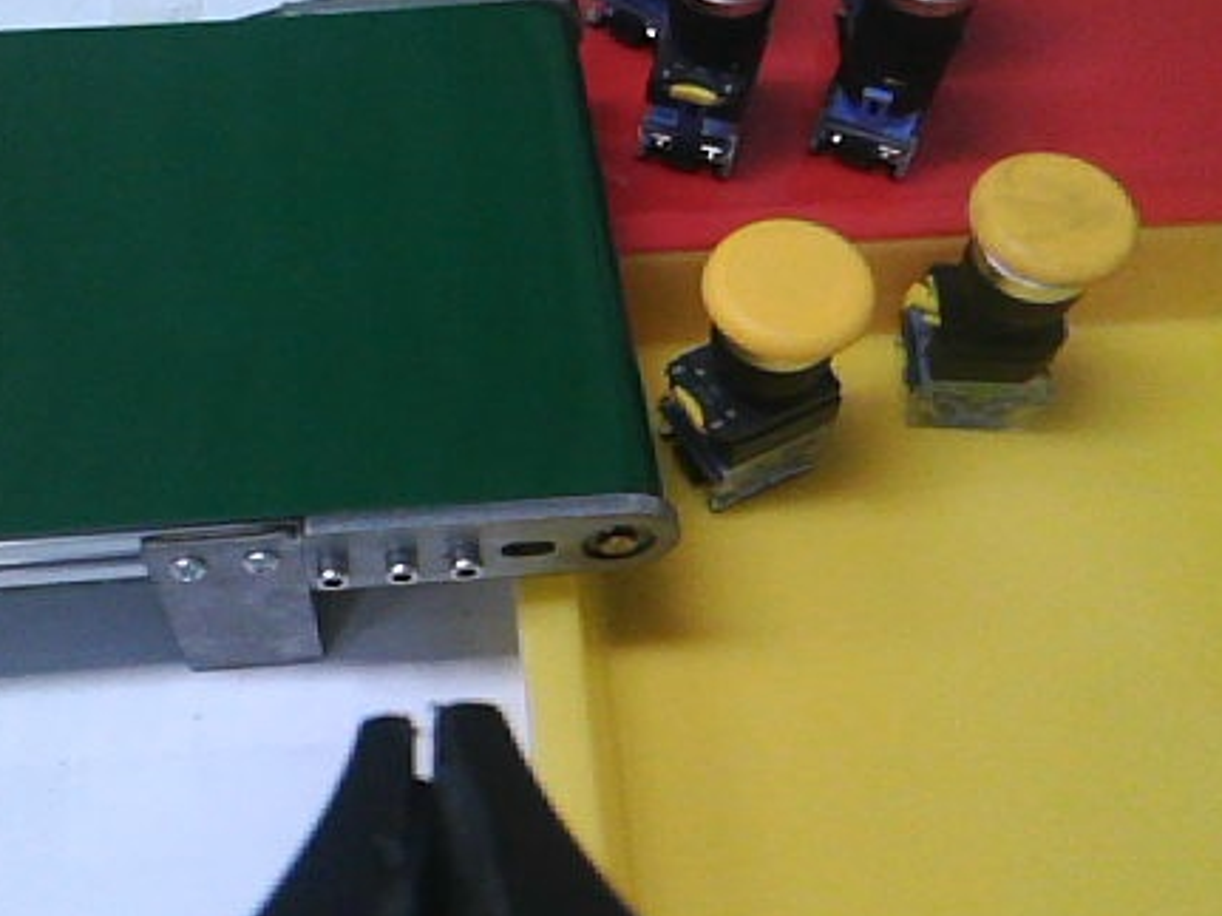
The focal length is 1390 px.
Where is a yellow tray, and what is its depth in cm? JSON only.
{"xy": [954, 747], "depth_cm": 33.4}
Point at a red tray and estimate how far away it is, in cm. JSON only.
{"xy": [1155, 32], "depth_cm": 45.8}
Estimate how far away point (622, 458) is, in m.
0.297
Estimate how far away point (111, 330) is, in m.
0.316
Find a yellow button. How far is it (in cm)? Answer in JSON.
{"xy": [789, 287], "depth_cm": 31.0}
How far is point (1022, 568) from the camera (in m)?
0.358
